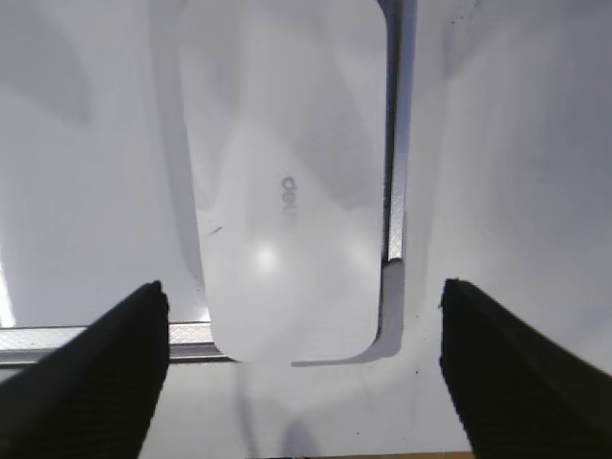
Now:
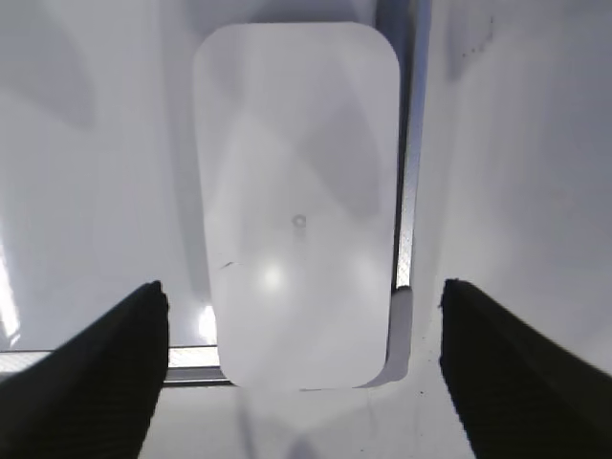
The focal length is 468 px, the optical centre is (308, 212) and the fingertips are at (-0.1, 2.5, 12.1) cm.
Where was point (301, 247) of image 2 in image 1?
[291, 228]
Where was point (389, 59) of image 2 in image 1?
[377, 22]
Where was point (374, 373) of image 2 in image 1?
[365, 345]
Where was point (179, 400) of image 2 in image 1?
[176, 378]
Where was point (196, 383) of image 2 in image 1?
[191, 360]
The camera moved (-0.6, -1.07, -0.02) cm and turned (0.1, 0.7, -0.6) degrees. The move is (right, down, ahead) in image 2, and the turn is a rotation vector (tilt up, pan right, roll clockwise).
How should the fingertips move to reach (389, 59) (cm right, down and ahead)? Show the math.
Same point in image 1: (377, 22)
Lens distortion: small
Corrected for the turn = (377, 22) rotated by (-0.1, -0.7, 0.6) degrees = (373, 24)
Disparity in y = 24 - 59 = -35 px
Pixels from centre = 24 - 212 = -188 px
Depth = (focal length · move down - pixels from centre · move ahead) / disparity = (468 · (-1.07) - (-188) · (-0.02)) / (-35) = (-500.76 - 3.76) / (-35) = -504.52 / (-35) = 14.4 cm
Right of the camera = (x - centre x) · depth / focal length = (389 - 308) · 14.4 / 468 = 2.5 cm
Down from the camera = (y - centre y) · depth / focal length = (59 - 212) · 14.4 / 468 = -4.7 cm
From the fingertips = (right, down, depth) - fingertips = (2.5, -4.7, 14.4) - (-0.1, 2.5, 12.1) = (2.6, -7.2, 2.3) cm
Between the fingers? no
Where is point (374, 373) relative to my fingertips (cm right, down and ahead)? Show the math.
Same point in image 1: (365, 345)
Lens distortion: small
Corrected for the turn = (365, 345) rotated by (-0.1, -0.7, 0.6) degrees = (358, 346)
Disparity in y = 346 - 373 = -27 px
Pixels from centre = 346 - 212 = 134 px
Depth = (focal length · move down - pixels from centre · move ahead) / disparity = (468 · (-1.07) - 134 · (-0.02)) / (-27) = (-500.76 - (-2.68)) / (-27) = -498.08 / (-27) = 18.4 cm
Right of the camera = (x - centre x) · depth / focal length = (374 - 308) · 18.4 / 468 = 2.6 cm
Down from the camera = (y - centre y) · depth / focal length = (373 - 212) · 18.4 / 468 = 6.3 cm
From the fingertips = (right, down, depth) - fingertips = (2.6, 6.3, 18.4) - (-0.1, 2.5, 12.1) = (2.7, 3.8, 6.3) cm
Between the fingers? no
